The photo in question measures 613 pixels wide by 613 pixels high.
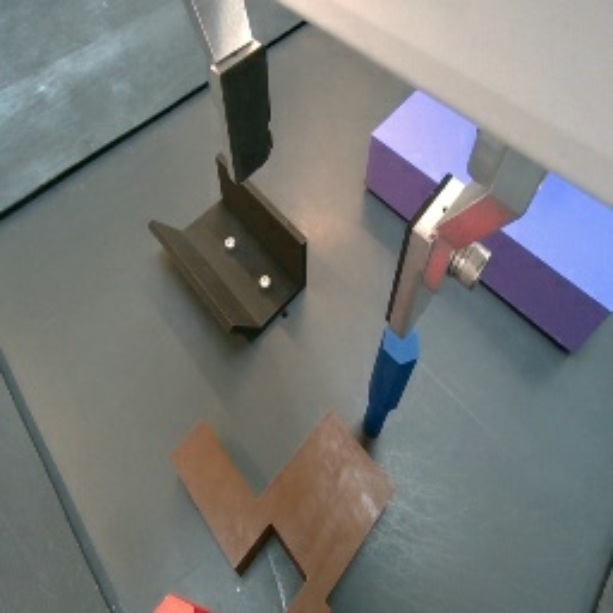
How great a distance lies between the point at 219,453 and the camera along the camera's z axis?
256mm

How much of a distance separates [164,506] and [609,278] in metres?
0.367

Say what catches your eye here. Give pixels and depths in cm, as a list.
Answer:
- dark fixture [233, 252]: 36.3 cm
- purple board [568, 247]: 30.7 cm

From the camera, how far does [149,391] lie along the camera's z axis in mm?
307

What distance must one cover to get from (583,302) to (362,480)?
0.206 metres

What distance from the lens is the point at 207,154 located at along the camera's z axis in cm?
43.5

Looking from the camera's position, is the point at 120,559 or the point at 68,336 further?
the point at 68,336

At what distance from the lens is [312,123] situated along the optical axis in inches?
18.17

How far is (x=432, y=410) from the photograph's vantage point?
0.302m

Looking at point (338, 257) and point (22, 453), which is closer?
point (22, 453)

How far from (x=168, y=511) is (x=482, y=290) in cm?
30.8

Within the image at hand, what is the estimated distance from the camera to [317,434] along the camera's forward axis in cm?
26.3

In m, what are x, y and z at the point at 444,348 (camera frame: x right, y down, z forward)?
(0.127, 0.028, 0.328)

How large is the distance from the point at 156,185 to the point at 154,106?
0.315 feet

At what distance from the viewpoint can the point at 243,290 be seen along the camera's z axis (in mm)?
344

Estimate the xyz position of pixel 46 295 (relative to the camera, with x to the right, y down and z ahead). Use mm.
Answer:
(-237, -7, 346)

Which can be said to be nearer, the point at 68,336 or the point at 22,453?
the point at 22,453

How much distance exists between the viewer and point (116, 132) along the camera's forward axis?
43.4 centimetres
